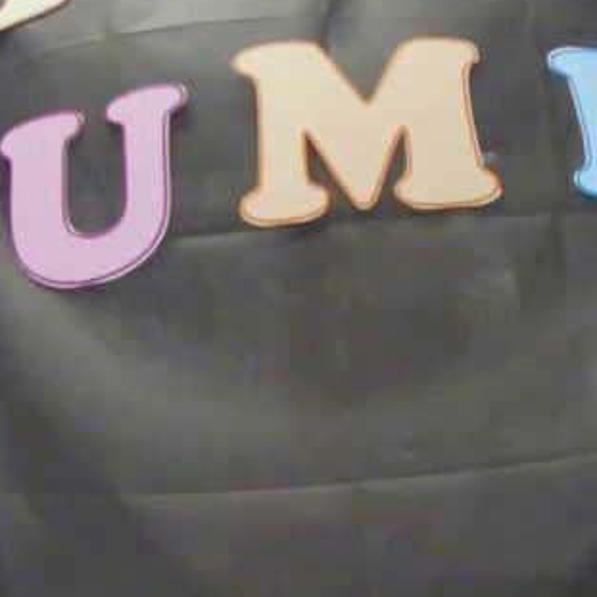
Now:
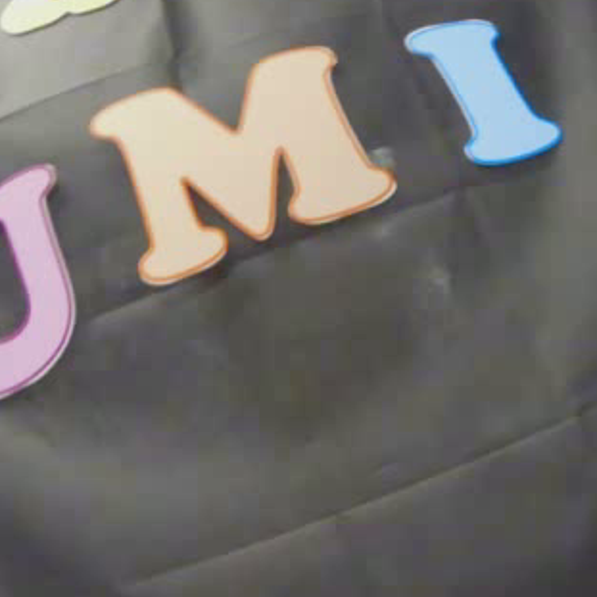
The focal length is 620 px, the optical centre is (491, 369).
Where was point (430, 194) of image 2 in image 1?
[530, 209]
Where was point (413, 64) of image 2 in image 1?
[549, 80]
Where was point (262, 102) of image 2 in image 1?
[398, 80]
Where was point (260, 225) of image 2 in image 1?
[364, 195]
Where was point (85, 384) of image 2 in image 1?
[154, 297]
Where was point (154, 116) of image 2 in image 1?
[294, 66]
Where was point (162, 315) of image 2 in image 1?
[247, 253]
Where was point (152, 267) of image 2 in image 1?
[253, 207]
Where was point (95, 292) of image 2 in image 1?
[190, 215]
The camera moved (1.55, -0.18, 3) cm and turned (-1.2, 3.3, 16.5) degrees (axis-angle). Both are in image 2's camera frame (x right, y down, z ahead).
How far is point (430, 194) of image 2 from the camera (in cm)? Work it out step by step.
Same point in image 1: (530, 209)
Lens distortion: too large to triangulate
Depth by eye ≈ 76.5 cm
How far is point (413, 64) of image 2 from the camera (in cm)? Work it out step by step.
Same point in image 1: (549, 80)
Lens distortion: too large to triangulate
Depth by eye ≈ 76.4 cm
